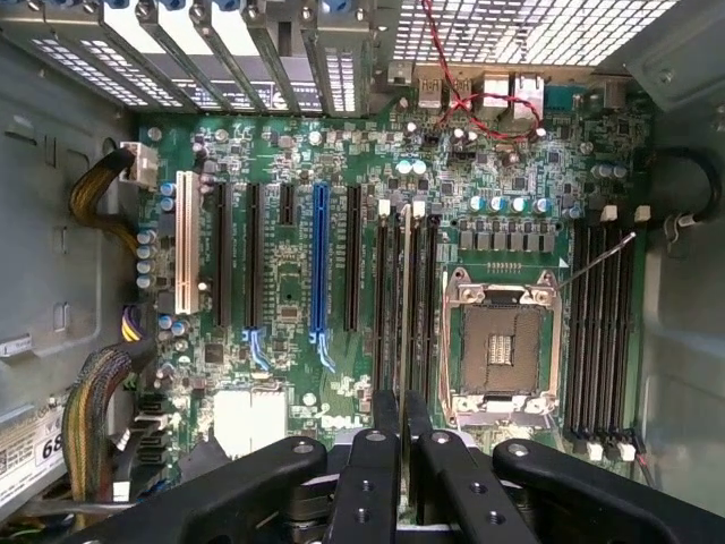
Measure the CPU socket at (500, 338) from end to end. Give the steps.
Actual size ≈ 8.7 cm
Edge pixels: (496, 421), (503, 283)
Apparent size = √((503 − 496)² + (421 − 283)²) = 138 px
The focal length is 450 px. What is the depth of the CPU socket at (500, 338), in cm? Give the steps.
Distance = focal length × actual size / apparent size = 450 × 8.7 / 138 = 28.4 cm
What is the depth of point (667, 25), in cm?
18.6
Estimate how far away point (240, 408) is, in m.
0.276
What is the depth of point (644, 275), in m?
0.283
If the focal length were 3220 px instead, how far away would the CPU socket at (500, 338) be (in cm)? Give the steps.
Distance = focal length × actual size / apparent size = 3220 × 8.7 / 138 = 203.0 cm
